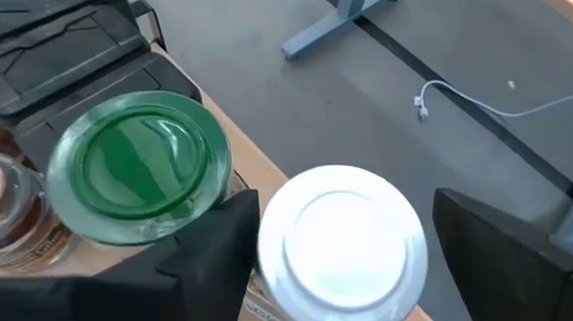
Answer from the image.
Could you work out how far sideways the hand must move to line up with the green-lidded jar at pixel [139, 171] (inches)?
Left by 2.1 in
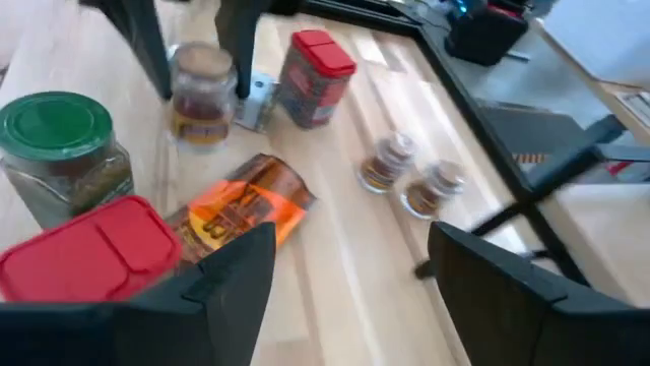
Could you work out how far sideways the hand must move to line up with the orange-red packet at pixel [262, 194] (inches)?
Left by 2.4 in
